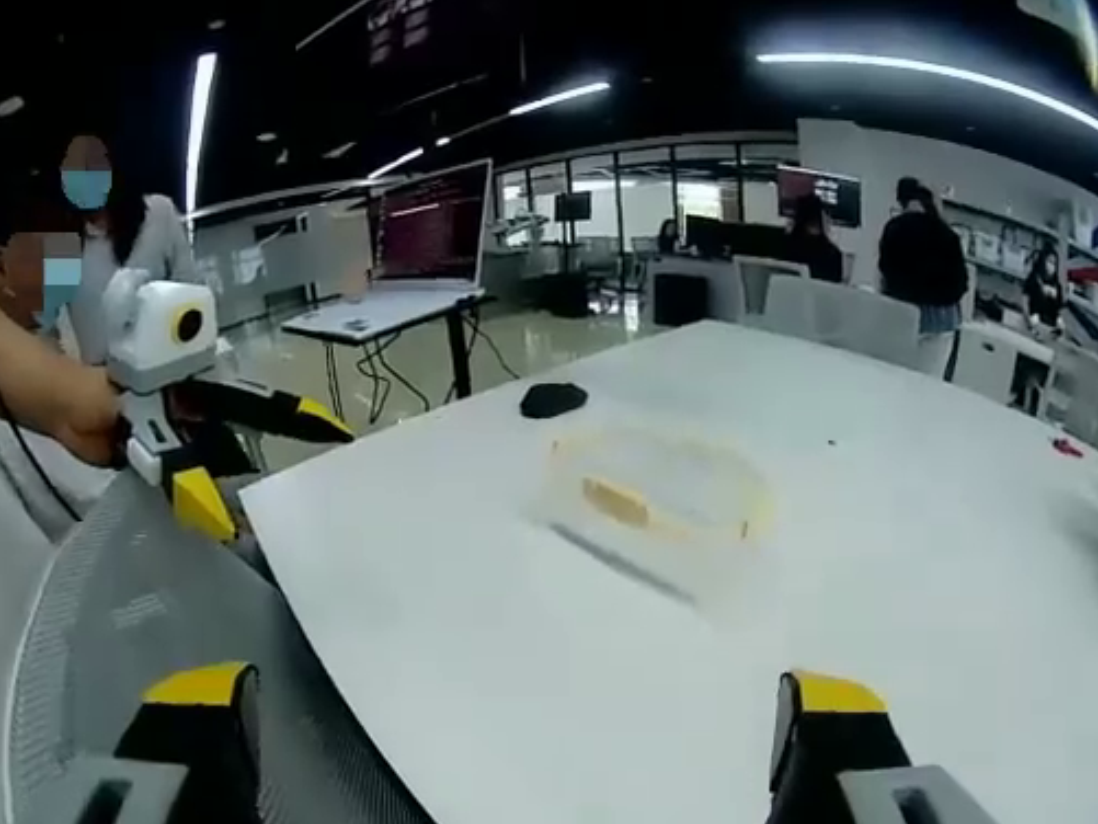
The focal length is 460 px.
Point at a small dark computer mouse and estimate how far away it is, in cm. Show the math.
Location: (546, 399)
Edges: (522, 401), (586, 401)
Size in pixels = 586 - 522 = 64 px
Actual size ≈ 9.3 cm
Depth = focal length * actual size / size in pixels = 460 * 9.3 / 64 = 66.8 cm
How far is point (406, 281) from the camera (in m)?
0.868
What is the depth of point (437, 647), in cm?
29.7
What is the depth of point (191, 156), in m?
2.959
